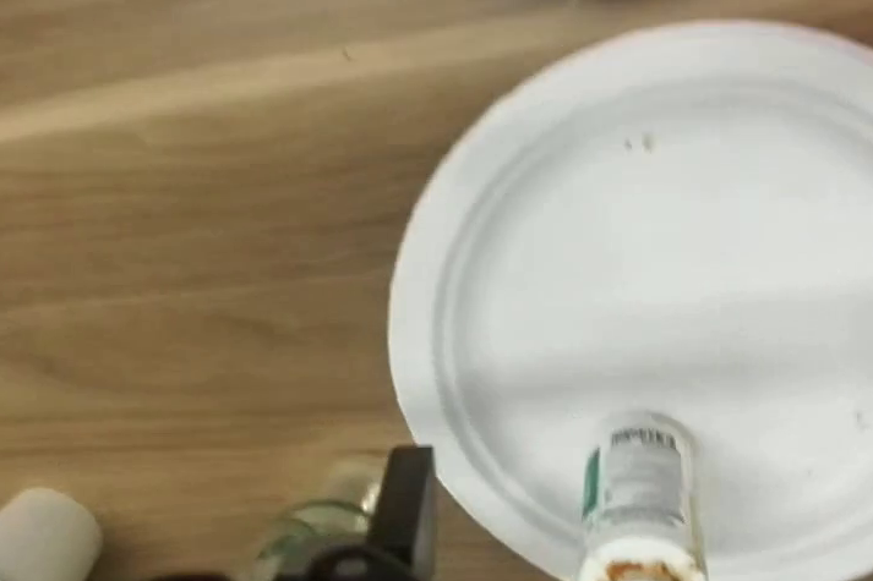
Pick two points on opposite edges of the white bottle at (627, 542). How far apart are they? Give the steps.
True span ≈ 3.6 cm
Edge pixels: (585, 542), (699, 542)
Span in pixels = 699 − 585 = 114 px
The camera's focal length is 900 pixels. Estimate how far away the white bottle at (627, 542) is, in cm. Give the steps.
Distance = focal length × true span ÷ span in pixels = 900 × 3.6 ÷ 114 = 28.4 cm
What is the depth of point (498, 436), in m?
0.35
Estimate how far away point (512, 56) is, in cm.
28.7
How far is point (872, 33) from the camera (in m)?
0.27
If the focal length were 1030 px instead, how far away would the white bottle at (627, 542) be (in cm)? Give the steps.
Distance = focal length × true span ÷ span in pixels = 1030 × 3.6 ÷ 114 = 32.5 cm
